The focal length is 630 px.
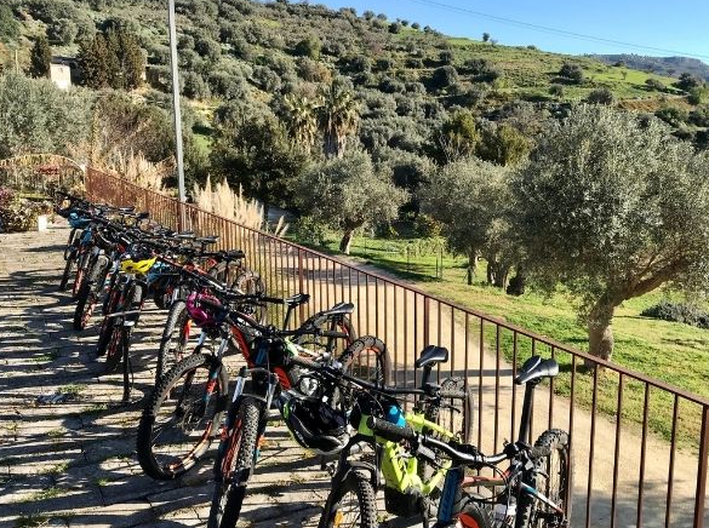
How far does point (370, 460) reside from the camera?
2901 millimetres

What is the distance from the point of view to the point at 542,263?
13406mm

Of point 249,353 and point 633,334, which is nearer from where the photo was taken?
point 249,353

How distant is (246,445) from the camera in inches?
114

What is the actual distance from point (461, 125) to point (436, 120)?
40.8 ft

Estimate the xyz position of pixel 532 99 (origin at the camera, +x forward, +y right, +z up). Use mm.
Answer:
(61030, 17448, 16090)

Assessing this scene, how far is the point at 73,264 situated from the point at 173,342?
4.42 metres

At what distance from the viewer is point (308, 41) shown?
6953 cm

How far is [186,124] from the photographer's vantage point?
37.9 meters

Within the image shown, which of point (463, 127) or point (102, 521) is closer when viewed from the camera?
point (102, 521)

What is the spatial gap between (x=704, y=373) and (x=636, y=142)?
5.13 metres

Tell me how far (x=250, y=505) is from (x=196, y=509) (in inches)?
11.0

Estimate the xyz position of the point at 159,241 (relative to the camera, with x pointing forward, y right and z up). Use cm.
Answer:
(602, -187, 22)

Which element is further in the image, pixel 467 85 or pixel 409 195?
pixel 467 85

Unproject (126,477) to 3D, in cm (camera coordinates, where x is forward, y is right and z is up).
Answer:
(367, -132, -124)

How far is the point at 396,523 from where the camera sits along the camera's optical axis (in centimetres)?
329

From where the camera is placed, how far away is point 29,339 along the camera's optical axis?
238 inches

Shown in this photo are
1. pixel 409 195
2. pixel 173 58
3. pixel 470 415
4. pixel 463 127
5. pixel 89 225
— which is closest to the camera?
pixel 470 415

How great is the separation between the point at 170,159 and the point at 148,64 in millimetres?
33456

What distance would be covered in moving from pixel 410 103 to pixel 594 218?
46610mm

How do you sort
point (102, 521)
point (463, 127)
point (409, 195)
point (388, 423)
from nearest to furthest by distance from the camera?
point (388, 423) → point (102, 521) → point (409, 195) → point (463, 127)

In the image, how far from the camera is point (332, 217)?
27990 millimetres

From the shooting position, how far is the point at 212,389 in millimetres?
3698
